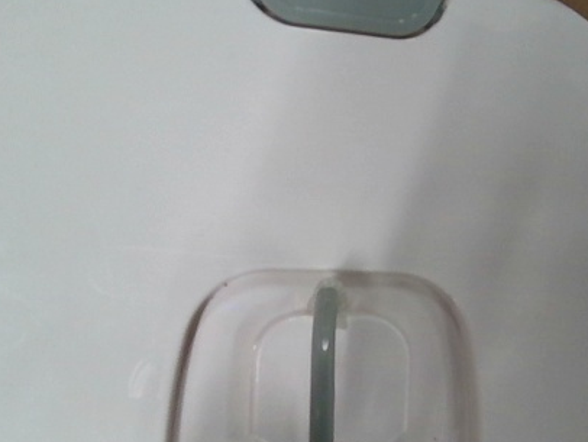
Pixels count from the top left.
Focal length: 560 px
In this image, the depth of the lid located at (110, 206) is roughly 7 inches.
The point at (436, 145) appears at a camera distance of 8 inches.
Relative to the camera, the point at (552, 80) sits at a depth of 7 inches.
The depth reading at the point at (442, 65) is 8 inches.
